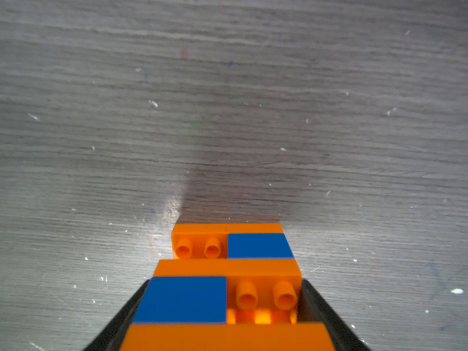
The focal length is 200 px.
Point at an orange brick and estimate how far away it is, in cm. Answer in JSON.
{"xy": [302, 337], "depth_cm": 5.6}
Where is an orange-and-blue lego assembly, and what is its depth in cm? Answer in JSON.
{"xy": [229, 277], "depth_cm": 7.8}
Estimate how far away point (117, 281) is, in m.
0.133
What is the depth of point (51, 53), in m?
0.090
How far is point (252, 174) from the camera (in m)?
0.107
